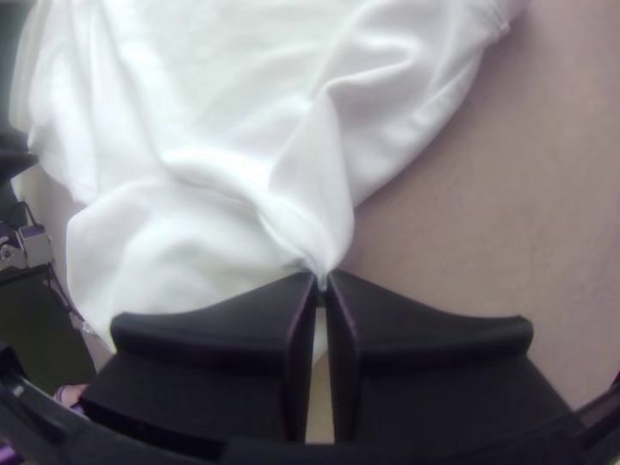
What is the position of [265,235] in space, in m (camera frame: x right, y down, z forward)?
(-0.019, 0.001, 0.126)

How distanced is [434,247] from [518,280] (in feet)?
0.137

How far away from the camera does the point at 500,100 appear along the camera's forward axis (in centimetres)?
8.7

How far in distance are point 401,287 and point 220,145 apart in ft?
0.343

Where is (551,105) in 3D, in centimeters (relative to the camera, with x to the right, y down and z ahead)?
(9.3, -4.6, 7.7)

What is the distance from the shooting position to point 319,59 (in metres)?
0.103

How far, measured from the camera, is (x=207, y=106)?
0.423ft

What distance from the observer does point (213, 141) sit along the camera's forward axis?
13.0 centimetres

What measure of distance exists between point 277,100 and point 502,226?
4.21 inches

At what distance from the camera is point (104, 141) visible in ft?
0.537

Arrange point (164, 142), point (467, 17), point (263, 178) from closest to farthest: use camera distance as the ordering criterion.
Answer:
point (467, 17), point (263, 178), point (164, 142)

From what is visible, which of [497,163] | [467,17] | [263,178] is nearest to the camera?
[467,17]

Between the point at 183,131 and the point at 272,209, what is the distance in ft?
0.223

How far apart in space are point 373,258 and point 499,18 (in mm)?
115

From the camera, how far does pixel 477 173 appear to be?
99 millimetres

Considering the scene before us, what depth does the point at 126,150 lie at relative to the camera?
155 millimetres

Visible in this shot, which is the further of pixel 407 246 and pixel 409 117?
pixel 407 246

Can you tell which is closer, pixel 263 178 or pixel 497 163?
pixel 497 163

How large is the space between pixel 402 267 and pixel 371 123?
0.062 meters

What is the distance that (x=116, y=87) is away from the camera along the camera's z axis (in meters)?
0.152

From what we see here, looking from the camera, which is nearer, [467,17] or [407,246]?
[467,17]

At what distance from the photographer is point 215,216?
135 mm

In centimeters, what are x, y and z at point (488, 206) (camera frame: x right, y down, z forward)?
(7.0, -0.9, 10.1)
